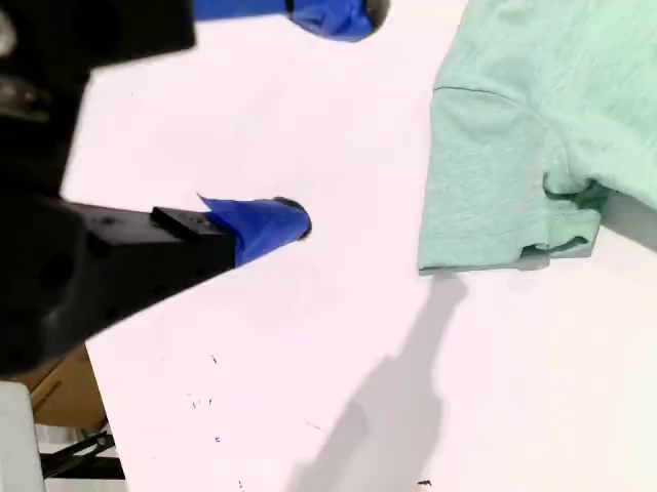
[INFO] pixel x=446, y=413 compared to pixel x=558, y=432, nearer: pixel x=558, y=432
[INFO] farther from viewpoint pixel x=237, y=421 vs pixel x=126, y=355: pixel x=126, y=355
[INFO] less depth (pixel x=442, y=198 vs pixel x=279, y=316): pixel x=442, y=198
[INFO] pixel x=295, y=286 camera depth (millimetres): 206
